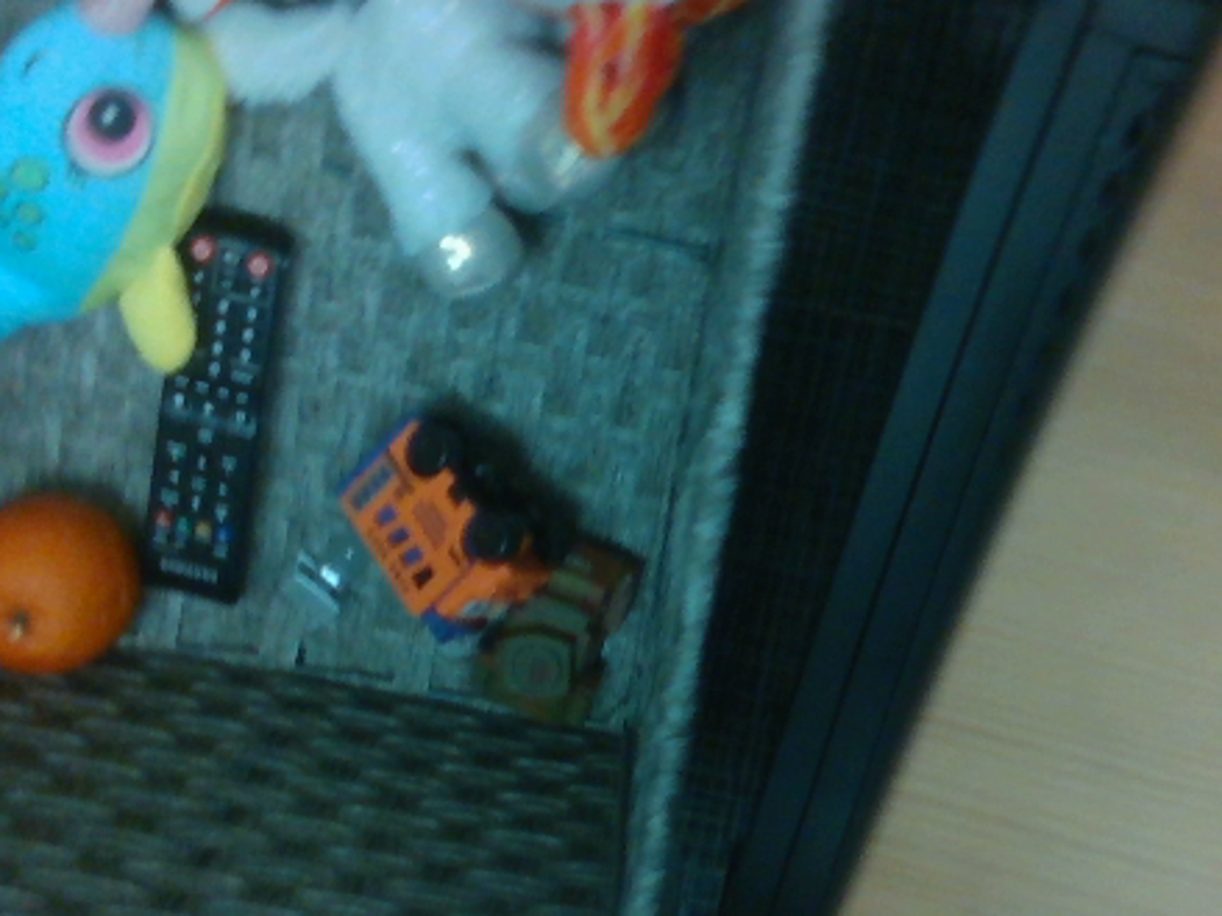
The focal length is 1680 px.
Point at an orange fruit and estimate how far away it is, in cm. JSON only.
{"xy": [45, 574], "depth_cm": 74.2}
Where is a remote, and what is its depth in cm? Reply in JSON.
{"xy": [237, 254], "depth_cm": 71.1}
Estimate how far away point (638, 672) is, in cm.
77.1
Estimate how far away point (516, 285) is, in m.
0.717
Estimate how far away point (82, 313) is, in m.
0.745
